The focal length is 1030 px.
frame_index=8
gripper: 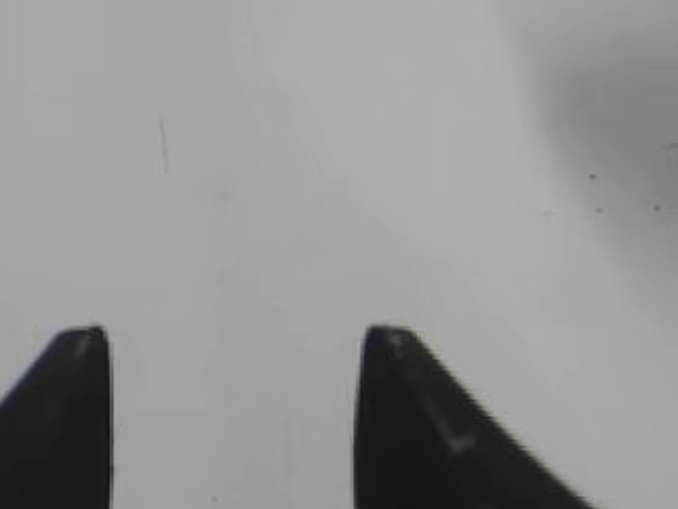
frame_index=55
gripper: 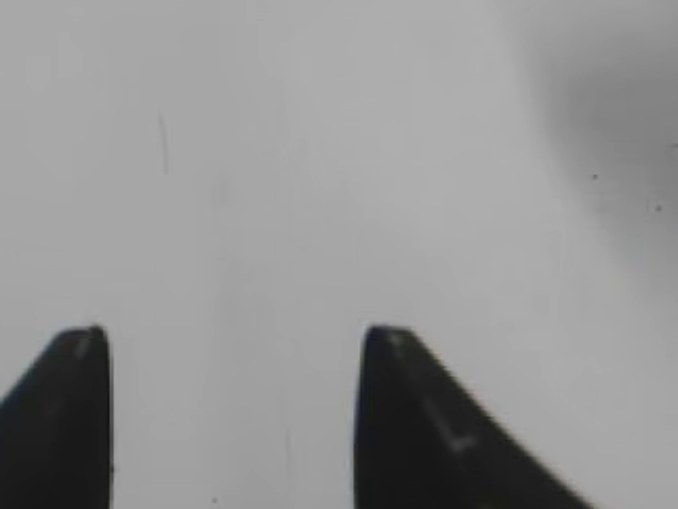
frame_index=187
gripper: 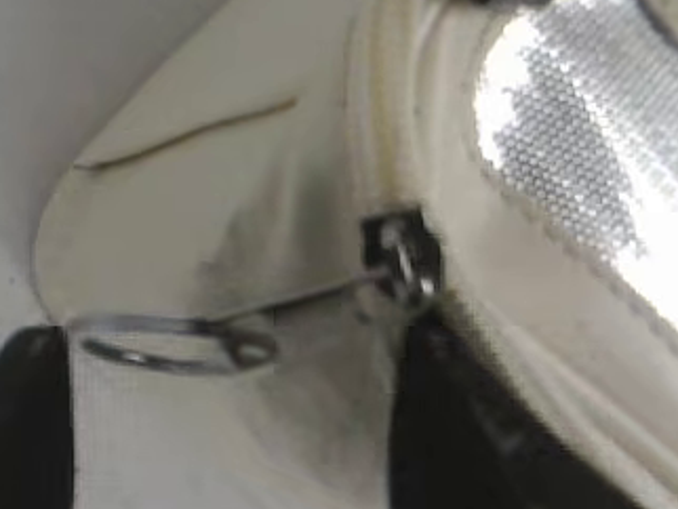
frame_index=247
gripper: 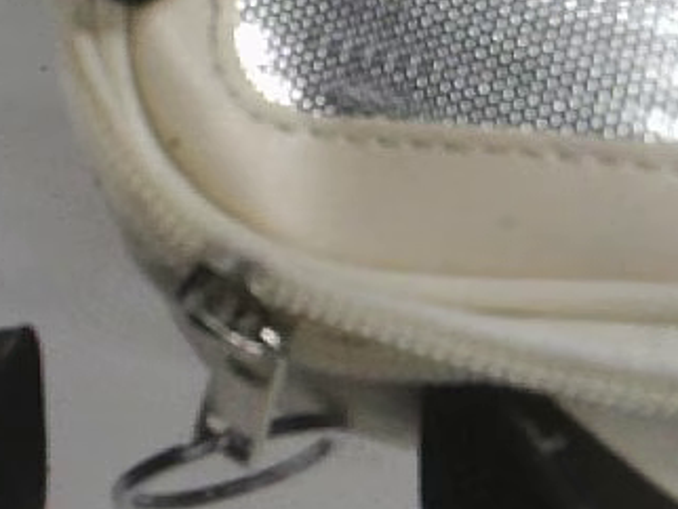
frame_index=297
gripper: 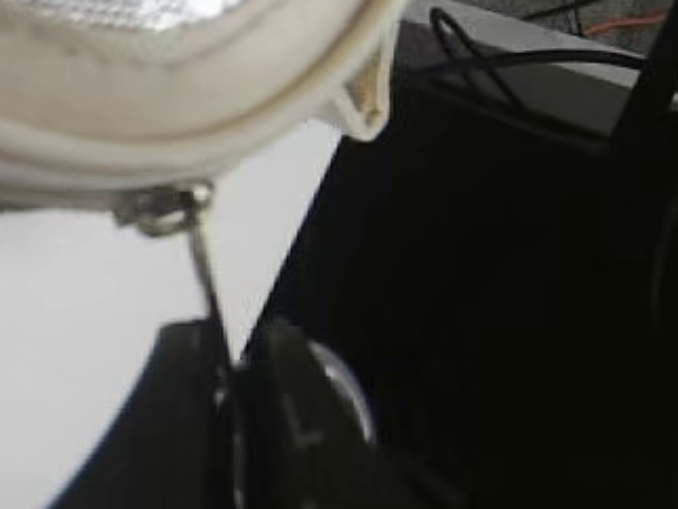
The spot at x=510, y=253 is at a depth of 54 cm.
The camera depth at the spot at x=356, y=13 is 12 cm.
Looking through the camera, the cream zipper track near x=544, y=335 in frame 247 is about 10 cm away.
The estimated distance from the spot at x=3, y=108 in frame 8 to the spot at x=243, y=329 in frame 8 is 17 cm.
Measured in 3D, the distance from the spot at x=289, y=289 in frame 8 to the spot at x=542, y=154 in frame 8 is 14 cm.
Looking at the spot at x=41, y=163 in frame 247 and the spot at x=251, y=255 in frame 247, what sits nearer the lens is the spot at x=251, y=255 in frame 247.
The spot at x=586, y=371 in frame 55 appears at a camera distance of 41 cm.
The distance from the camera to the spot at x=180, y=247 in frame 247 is 10 cm.
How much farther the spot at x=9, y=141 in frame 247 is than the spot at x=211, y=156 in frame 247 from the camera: 14 cm.
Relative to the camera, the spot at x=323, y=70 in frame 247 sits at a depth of 10 cm.
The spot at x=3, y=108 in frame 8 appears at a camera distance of 48 cm.
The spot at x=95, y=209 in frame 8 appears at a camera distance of 44 cm.
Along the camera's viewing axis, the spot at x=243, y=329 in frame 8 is 41 cm out.
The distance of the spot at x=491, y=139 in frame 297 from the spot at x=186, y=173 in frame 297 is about 45 cm.
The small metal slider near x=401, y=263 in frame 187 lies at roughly 12 cm from the camera.
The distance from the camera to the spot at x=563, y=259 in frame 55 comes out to 44 cm.
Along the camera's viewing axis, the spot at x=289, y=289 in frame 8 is 43 cm out.
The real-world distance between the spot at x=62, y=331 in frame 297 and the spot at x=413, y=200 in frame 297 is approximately 33 cm.
